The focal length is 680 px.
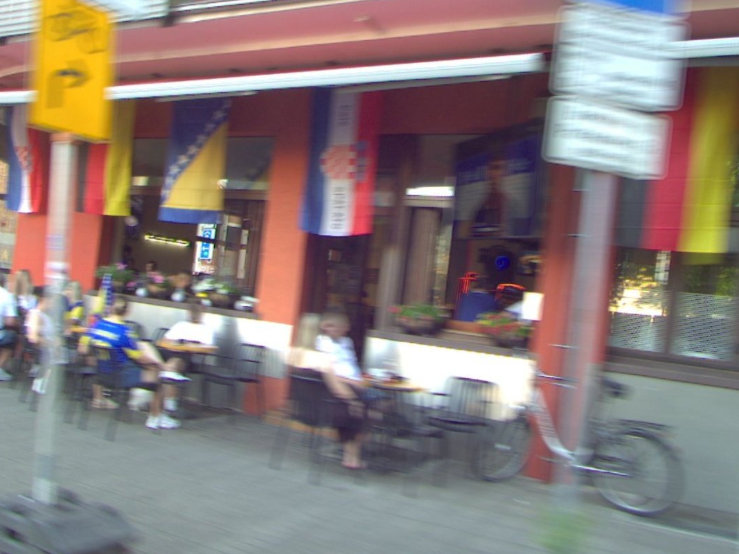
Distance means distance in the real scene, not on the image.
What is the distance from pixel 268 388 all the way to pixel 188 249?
29.0 feet

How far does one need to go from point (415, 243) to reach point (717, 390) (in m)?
3.16

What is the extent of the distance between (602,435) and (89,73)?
14.2 ft

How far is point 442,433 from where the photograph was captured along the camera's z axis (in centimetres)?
556

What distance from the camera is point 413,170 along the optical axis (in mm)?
7457

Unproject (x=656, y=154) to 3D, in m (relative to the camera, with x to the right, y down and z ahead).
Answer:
(1.47, -0.60, 3.58)

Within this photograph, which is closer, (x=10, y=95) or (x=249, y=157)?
(x=10, y=95)

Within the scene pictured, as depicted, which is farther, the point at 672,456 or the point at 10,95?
the point at 10,95

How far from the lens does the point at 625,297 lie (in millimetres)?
6418

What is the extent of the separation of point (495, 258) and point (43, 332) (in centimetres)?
991

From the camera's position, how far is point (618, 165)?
3.53 metres

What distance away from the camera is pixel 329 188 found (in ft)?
24.3

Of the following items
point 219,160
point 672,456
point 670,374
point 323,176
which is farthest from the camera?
point 219,160

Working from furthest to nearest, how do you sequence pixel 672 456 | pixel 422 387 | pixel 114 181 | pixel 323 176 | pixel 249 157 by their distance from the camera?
pixel 249 157 → pixel 114 181 → pixel 323 176 → pixel 422 387 → pixel 672 456

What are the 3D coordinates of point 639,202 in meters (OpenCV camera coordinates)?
(2.25, -0.59, 5.82)

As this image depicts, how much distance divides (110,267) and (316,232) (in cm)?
353

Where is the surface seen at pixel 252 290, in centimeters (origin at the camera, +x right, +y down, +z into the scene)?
(-145, 17, 835)

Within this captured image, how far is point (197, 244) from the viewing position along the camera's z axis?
16.1 metres

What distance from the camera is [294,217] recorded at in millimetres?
7859

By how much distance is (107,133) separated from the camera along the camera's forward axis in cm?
337

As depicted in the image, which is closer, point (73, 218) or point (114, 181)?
point (114, 181)

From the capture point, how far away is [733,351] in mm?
6901

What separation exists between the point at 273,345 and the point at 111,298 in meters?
1.89
